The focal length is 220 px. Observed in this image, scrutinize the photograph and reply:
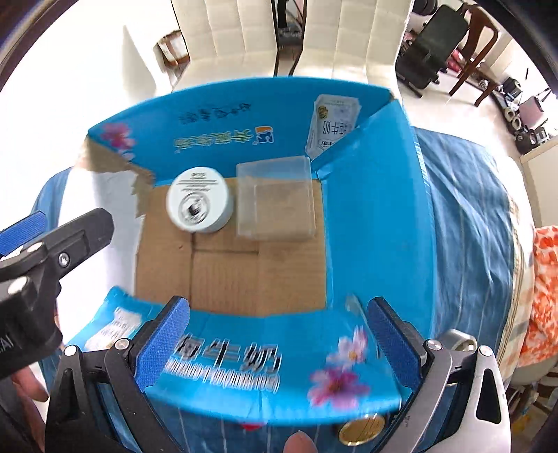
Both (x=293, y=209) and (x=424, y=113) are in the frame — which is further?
(x=424, y=113)

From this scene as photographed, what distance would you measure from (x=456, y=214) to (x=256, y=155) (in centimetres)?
24.7

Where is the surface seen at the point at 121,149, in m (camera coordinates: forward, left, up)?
(0.180, 0.180, 0.099)

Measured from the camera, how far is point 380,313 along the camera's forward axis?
0.306 ft

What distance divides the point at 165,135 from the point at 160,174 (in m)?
0.072

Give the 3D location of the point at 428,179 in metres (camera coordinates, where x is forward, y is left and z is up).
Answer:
(0.211, -0.181, 0.070)

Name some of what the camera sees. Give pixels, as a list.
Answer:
- gold lid (361,429)

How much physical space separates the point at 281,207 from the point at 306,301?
9.6 centimetres

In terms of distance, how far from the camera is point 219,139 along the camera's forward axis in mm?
180

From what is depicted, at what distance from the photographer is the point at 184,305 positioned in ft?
0.345

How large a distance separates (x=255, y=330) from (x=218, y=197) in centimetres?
12.9

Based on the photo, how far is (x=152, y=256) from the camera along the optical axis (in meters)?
0.225

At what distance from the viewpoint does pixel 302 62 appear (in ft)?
1.925

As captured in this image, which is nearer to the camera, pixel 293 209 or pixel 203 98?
pixel 203 98

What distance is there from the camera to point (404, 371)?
6.4 centimetres

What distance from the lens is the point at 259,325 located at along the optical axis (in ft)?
0.648

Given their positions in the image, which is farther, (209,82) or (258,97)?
(209,82)

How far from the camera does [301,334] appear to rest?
0.592 ft
